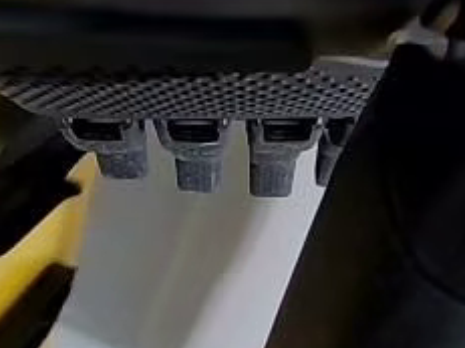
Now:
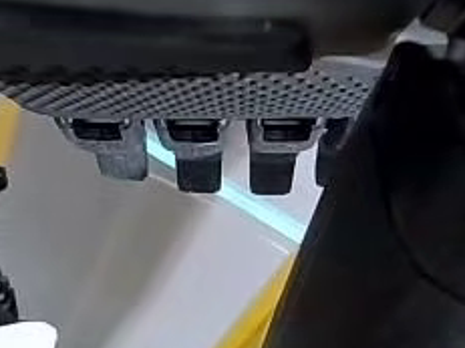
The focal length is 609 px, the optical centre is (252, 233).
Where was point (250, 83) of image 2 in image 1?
on the gripper
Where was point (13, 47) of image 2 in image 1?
on the gripper
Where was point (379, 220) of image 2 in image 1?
on the gripper
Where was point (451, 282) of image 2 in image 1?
on the gripper
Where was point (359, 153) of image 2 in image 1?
on the gripper
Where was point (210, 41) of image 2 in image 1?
on the gripper
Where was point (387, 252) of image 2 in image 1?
on the gripper
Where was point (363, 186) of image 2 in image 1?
on the gripper
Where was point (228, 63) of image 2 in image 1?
on the gripper
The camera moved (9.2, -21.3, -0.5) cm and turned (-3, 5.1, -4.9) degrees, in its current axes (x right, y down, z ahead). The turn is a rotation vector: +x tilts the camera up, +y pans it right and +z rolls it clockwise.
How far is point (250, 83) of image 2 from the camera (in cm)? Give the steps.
Match in image 1: it moves with the camera, so can't triangulate
Depth by eye ≈ 9.0 cm
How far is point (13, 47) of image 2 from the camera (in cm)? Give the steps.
Match in image 1: it moves with the camera, so can't triangulate
Depth by eye ≈ 6.4 cm
